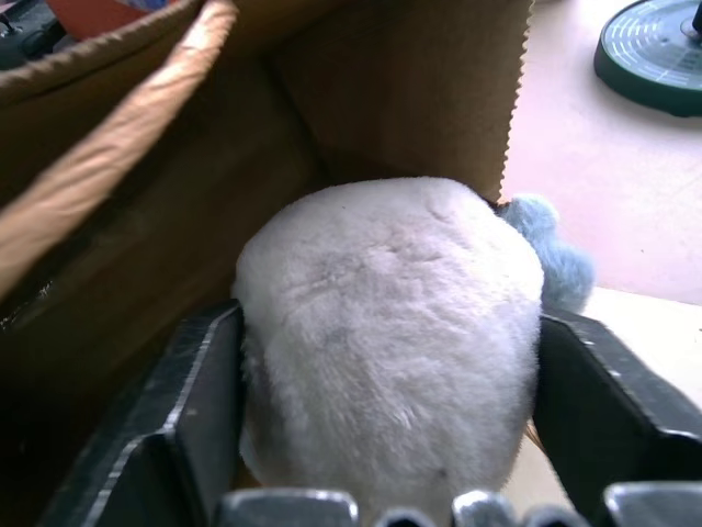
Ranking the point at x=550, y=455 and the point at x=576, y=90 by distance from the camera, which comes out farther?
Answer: The point at x=576, y=90.
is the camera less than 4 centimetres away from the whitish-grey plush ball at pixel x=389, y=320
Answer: No.
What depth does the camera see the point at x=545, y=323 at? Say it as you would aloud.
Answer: Eight centimetres.
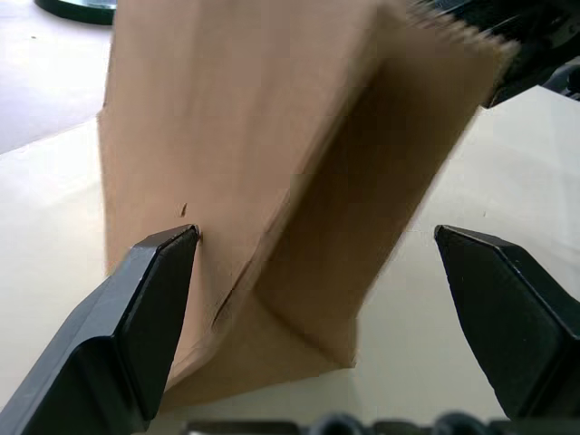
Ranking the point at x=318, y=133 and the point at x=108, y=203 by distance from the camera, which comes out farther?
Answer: The point at x=108, y=203.
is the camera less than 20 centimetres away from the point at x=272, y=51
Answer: Yes.
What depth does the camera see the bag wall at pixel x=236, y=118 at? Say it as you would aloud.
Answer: Nine centimetres.
